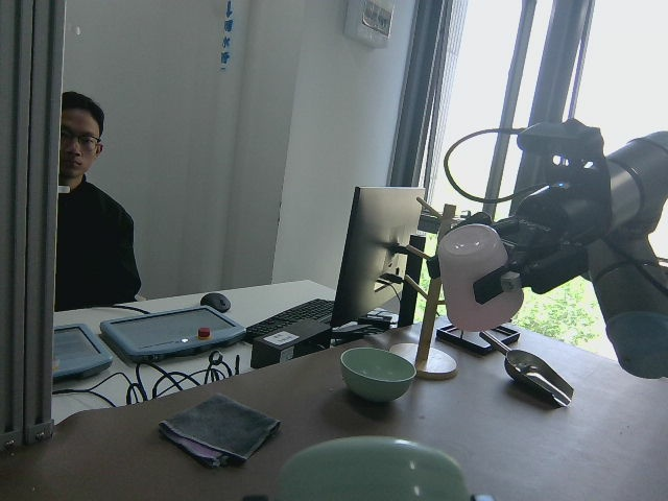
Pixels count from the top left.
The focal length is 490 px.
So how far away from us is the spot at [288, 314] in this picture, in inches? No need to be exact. 57 in
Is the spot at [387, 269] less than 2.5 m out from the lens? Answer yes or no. Yes
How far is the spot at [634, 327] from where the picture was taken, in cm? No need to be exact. 49 cm
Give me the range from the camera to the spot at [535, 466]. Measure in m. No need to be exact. 0.70 m
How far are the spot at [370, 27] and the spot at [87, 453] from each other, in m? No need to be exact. 2.67 m
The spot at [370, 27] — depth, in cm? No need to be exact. 273 cm
